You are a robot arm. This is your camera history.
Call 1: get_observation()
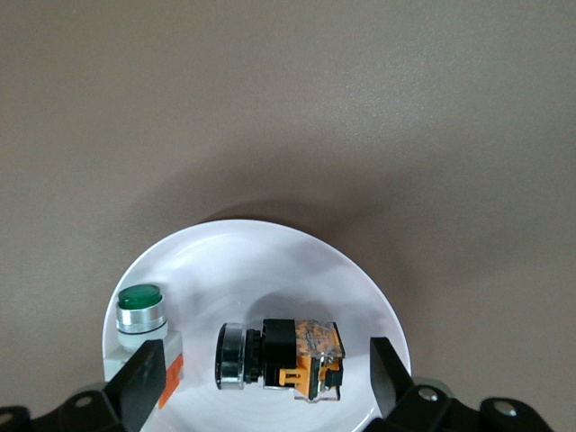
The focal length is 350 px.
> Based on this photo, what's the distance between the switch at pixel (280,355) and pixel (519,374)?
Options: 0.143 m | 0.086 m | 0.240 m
0.143 m
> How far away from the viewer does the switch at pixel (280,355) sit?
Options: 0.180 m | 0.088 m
0.180 m
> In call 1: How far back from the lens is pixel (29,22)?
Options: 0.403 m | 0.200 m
0.200 m
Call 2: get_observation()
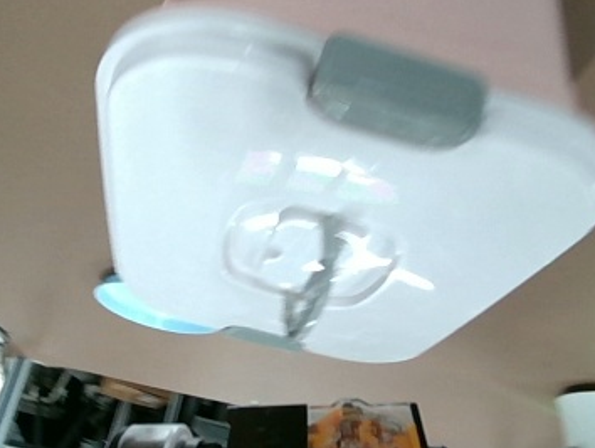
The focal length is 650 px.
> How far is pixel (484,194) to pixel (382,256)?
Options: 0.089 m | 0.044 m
0.089 m
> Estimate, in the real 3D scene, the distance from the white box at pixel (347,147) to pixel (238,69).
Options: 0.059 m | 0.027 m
0.059 m
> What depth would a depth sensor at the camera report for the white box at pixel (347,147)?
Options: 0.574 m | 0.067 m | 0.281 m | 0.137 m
0.281 m
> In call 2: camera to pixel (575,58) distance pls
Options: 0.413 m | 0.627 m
0.413 m
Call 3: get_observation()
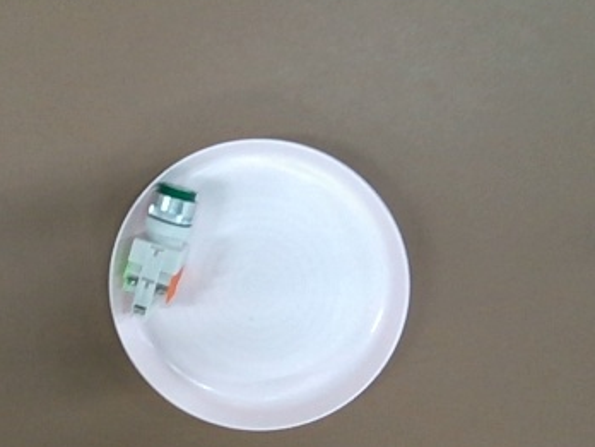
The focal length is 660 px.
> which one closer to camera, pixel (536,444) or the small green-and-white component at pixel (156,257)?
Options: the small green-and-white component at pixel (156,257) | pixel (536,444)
the small green-and-white component at pixel (156,257)
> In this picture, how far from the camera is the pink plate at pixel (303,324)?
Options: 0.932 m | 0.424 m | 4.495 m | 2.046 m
0.424 m
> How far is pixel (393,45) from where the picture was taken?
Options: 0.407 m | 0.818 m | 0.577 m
0.407 m
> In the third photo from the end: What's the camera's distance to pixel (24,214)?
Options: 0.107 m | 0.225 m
0.225 m
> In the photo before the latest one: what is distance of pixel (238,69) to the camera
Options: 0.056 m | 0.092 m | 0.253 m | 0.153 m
0.253 m
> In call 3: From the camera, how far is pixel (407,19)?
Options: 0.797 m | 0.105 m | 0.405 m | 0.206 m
0.405 m
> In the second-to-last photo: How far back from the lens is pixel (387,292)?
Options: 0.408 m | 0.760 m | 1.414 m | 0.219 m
0.408 m
